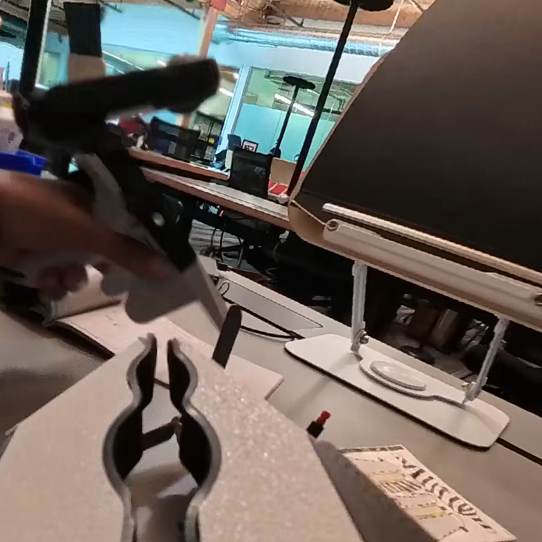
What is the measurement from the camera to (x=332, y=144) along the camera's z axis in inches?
23.53

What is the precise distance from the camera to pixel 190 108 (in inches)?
14.03

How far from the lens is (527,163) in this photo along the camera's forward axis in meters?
0.518

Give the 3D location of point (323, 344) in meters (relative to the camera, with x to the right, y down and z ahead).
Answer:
(0.059, 0.095, 0.649)

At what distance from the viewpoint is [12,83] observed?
135.62 inches

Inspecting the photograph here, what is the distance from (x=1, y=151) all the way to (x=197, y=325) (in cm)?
36.1

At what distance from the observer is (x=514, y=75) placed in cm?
57.1

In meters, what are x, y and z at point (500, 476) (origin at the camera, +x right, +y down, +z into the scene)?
(0.188, 0.176, 0.451)

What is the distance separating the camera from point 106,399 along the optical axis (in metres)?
0.097

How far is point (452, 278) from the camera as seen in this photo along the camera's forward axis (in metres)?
0.489

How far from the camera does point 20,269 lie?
0.316m

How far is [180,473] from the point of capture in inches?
11.07

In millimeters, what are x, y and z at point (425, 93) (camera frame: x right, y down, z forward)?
(138, -162, 593)
